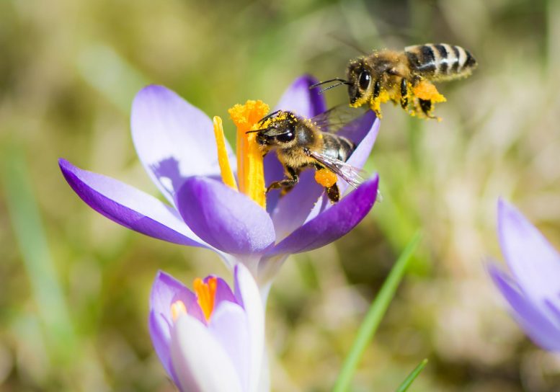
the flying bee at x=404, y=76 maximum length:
1.8 cm
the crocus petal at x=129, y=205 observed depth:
10.1 cm
